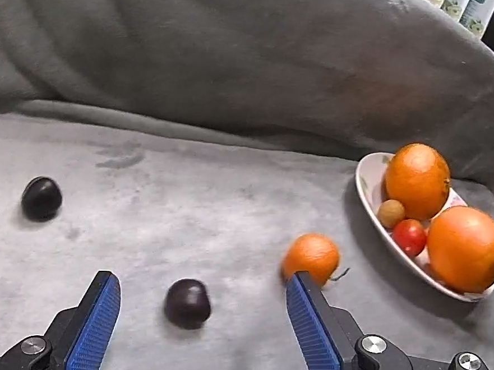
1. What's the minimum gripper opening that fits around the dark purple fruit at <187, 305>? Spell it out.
Two centimetres.
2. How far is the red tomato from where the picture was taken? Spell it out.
Twenty-four centimetres.
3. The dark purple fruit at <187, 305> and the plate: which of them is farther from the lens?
The plate.
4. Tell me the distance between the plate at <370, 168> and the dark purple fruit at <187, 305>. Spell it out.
Twenty-three centimetres.
